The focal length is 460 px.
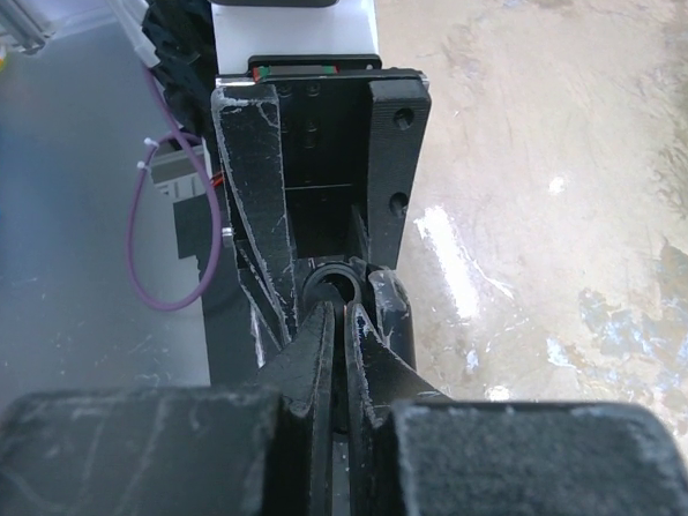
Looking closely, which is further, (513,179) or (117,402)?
(513,179)

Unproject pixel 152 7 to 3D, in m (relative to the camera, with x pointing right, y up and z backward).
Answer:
(-0.107, 0.141, -0.252)

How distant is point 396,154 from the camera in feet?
0.546

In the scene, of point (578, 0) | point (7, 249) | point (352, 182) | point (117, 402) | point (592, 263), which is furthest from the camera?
point (578, 0)

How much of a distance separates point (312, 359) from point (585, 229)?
389 mm

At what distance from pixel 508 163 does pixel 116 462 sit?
0.463m

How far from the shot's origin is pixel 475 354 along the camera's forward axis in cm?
38.0

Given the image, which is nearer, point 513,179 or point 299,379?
point 299,379

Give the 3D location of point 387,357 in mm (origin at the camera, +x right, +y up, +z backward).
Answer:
(9, -21, -96)

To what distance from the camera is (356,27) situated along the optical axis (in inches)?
6.40

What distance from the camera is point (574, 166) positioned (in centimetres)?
43.3

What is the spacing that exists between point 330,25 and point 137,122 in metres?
0.437

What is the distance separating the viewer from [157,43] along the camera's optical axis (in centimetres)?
27.4

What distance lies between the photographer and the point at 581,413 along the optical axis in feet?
0.107

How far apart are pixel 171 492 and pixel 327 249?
0.594ft

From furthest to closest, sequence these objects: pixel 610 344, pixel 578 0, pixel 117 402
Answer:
1. pixel 578 0
2. pixel 610 344
3. pixel 117 402

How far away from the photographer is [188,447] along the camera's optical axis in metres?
0.031

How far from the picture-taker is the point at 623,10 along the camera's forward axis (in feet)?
1.631

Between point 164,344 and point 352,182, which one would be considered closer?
point 352,182

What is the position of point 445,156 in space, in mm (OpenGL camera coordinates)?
(102, 102, -457)

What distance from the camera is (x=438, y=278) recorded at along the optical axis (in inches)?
16.14

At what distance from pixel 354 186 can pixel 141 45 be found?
254 millimetres

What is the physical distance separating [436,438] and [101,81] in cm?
65.3
